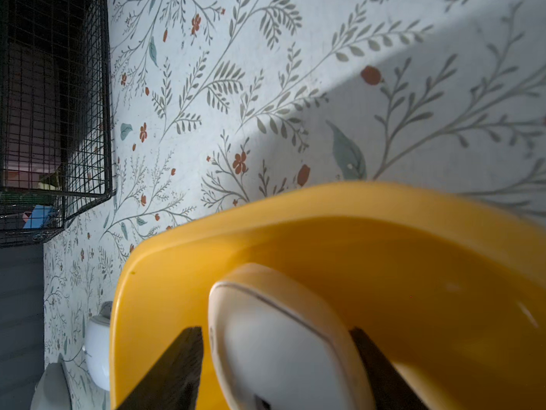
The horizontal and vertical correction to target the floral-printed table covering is 3 inches right and 3 inches up.
